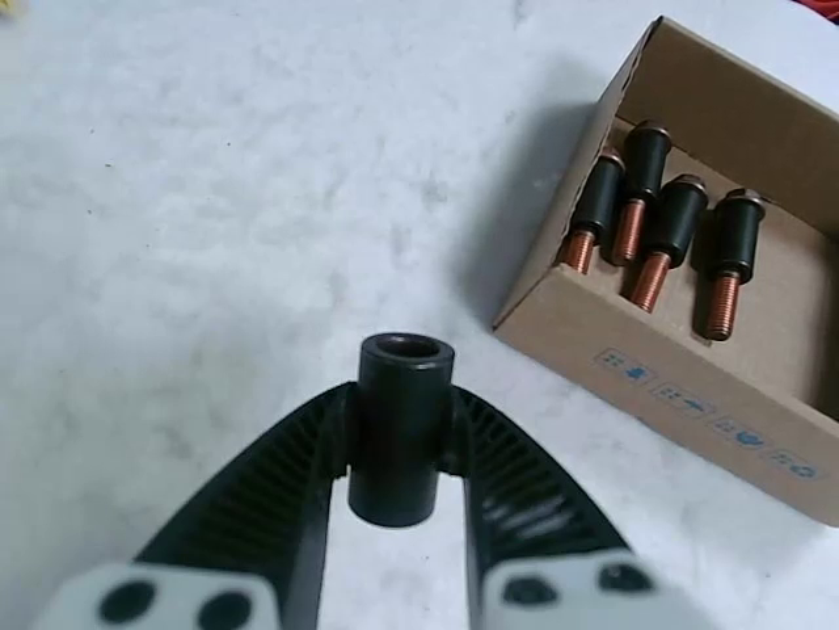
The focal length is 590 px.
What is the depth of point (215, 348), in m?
0.206
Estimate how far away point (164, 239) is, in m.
0.221
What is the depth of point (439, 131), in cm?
26.7
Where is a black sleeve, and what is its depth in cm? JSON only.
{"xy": [400, 453], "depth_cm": 12.2}
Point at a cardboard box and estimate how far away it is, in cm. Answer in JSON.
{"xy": [682, 381], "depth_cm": 18.4}
